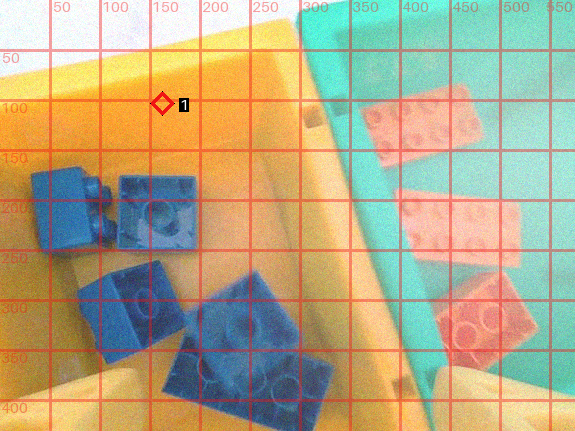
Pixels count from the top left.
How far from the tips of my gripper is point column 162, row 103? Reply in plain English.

10.4 centimetres from the fingertips.

